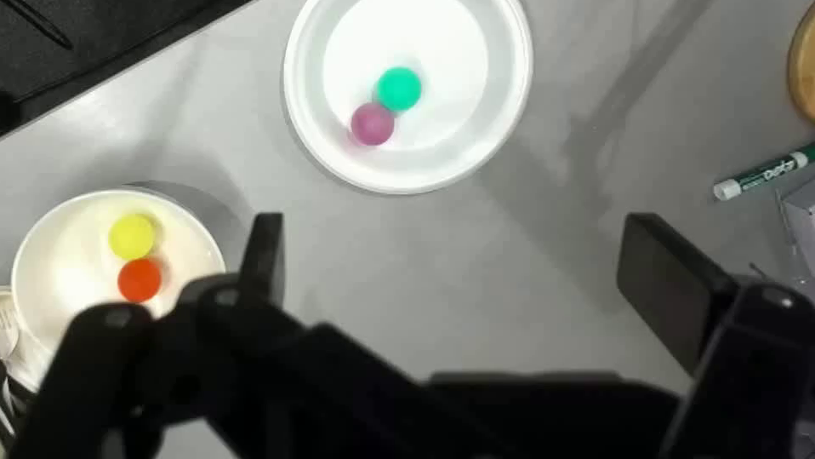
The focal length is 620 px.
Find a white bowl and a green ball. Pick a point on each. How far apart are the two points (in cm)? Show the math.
White bowl: at (414, 8), depth ≈ 55.7 cm
Green ball: at (399, 83), depth ≈ 54.0 cm
Difference across the image ≈ 7.0 cm
Depth difference = 55.7 - 54.0 = 1.7 cm
Straight-line distance = √(difference across the image² + depth difference²) = √(7.0² + 1.7²) = 7.2 cm
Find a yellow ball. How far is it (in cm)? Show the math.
Location: (131, 238)
Edges: (108, 237), (154, 237)
Size in pixels = 154 - 108 = 46 px
Real size ≈ 4.0 cm
Distance = focal length × real size / size in pixels = 620 × 4.0 / 46 = 53.9 cm
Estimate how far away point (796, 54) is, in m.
0.606
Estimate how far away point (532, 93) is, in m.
0.595
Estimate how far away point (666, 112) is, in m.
0.617
